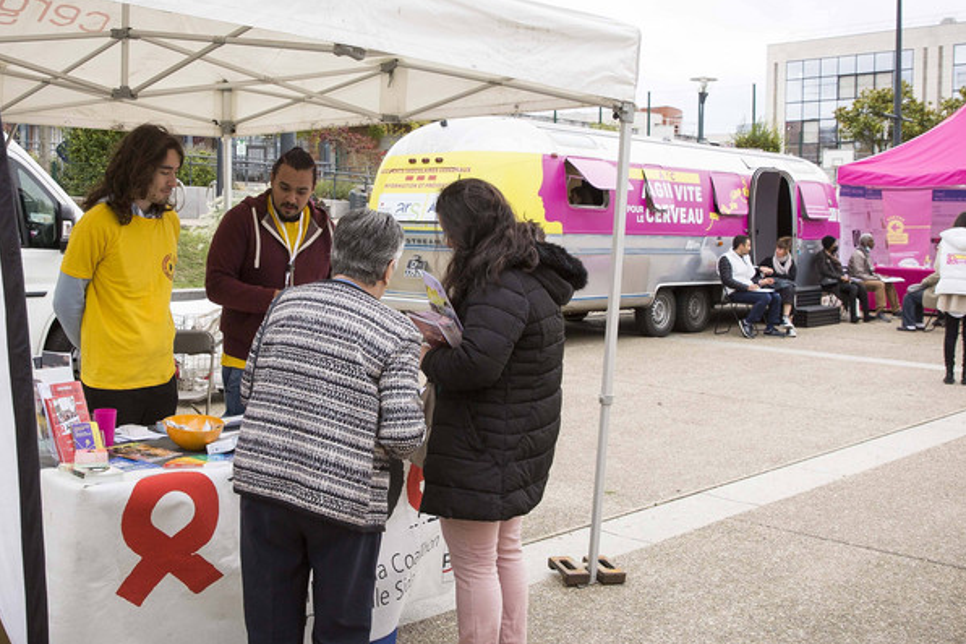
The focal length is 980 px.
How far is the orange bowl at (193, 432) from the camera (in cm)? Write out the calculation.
Edges: (162, 424), (224, 424)
True span ≈ 22.3 cm
Span in pixels = 224 − 162 = 62 px
Depth = focal length × true span ÷ span in pixels = 980 × 22.3 ÷ 62 = 352.5 cm
